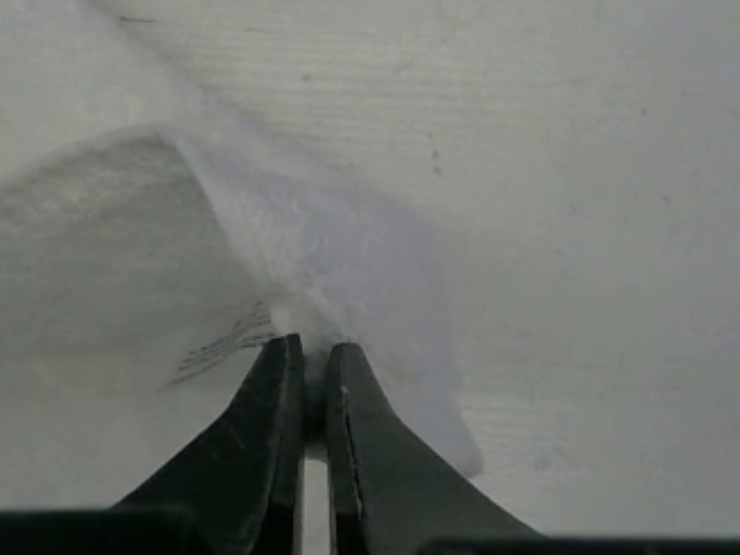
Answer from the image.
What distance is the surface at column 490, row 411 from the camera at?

~27.4 cm

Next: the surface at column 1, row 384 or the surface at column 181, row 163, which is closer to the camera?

the surface at column 181, row 163

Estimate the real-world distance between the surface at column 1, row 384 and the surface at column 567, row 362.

~16.9 cm

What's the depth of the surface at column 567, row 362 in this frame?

~27.7 cm

